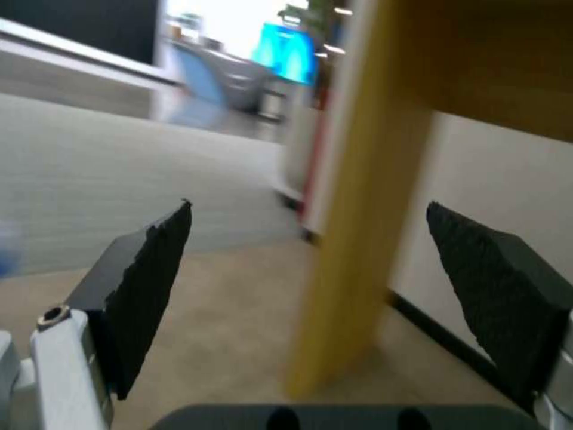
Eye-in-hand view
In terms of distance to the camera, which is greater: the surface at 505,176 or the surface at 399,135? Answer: surface at 505,176
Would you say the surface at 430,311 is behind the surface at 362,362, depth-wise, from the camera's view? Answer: Yes
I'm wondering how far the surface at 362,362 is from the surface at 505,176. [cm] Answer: 63.1
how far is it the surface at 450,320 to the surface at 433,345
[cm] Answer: 13.0
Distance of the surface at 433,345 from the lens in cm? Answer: 110.7
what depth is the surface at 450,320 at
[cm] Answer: 102.1
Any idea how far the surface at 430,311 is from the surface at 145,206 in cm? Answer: 122.8
